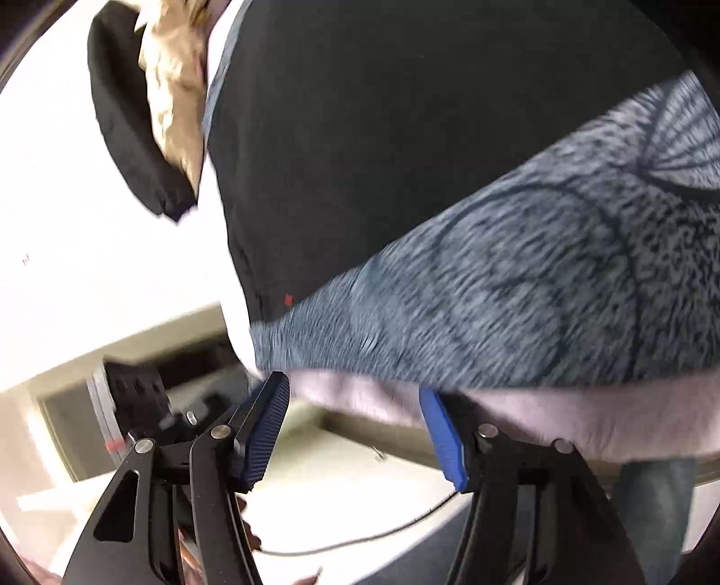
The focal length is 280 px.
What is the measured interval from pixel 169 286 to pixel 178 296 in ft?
0.19

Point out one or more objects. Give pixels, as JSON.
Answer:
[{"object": "black garment", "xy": [130, 126]}]

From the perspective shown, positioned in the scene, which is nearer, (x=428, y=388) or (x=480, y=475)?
(x=480, y=475)

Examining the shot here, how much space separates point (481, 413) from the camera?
8.0 centimetres

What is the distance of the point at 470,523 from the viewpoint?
0.140 ft

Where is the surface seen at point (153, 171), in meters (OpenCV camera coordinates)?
(-0.336, -0.223, 0.321)

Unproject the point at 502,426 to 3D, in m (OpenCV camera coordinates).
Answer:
(0.048, 0.040, 0.076)

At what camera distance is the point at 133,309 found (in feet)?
2.83

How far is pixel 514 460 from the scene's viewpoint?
2.22 inches

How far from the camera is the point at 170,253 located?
0.87 m

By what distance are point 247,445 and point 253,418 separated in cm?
1.3

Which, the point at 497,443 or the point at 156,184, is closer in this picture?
the point at 497,443

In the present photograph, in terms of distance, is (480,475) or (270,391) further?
(270,391)

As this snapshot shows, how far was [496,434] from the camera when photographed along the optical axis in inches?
2.64

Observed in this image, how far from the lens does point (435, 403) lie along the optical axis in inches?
3.53

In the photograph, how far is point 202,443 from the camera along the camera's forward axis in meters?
0.07

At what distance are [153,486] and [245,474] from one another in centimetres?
3.3

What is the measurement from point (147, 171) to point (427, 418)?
513mm
